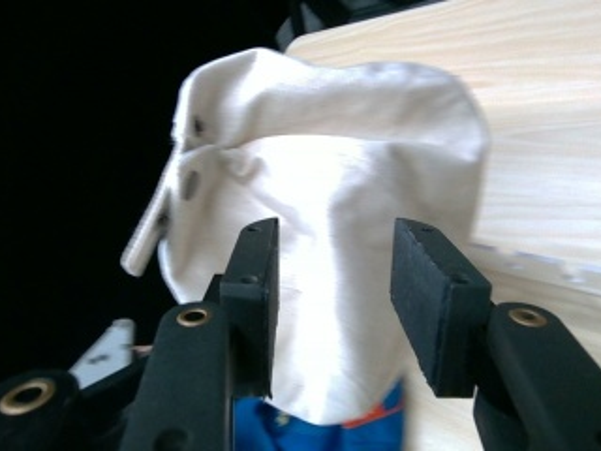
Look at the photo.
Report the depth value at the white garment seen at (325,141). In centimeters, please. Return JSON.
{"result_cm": 18.7}
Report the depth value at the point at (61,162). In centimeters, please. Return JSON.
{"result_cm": 101.9}
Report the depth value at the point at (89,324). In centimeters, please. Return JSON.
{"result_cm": 116.0}
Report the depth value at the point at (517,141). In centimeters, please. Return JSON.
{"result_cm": 35.3}
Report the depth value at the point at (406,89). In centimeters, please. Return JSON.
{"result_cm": 19.7}
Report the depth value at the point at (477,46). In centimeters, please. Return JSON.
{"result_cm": 41.3}
